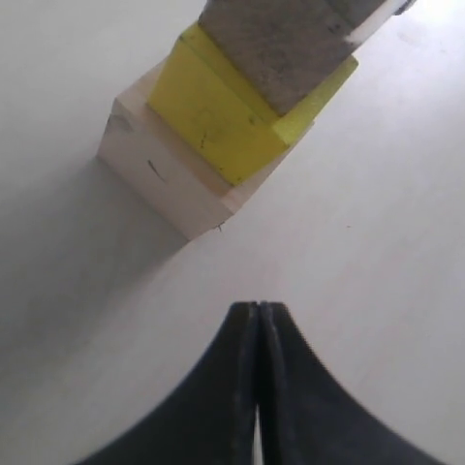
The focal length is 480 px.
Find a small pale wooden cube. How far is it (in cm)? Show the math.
Pixel: (144, 150)
Opposite edges: (119, 96), (244, 202)
Size in pixels = sqrt((244 - 119)**2 + (202 - 96)**2) = 164 px
Actual size ~ 7.9 cm
Distance from the camera = focal length * actual size / size in pixels = 480 * 7.9 / 164 = 23.1 cm
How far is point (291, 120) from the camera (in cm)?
19.1
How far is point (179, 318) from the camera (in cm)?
29.3
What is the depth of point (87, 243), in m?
0.281
